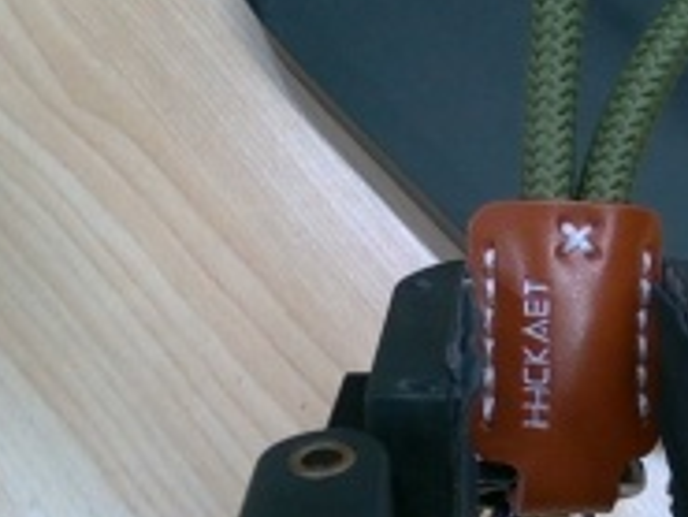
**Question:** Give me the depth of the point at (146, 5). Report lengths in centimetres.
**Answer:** about 31.9 centimetres

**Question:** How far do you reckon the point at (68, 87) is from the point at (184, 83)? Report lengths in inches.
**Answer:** about 1.7 inches

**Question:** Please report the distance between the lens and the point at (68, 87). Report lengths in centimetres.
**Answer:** about 31.4 centimetres

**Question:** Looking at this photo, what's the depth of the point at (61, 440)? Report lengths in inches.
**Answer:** about 10.6 inches

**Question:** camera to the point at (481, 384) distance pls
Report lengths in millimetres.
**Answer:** about 91 millimetres

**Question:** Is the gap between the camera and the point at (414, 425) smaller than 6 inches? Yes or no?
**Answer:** yes

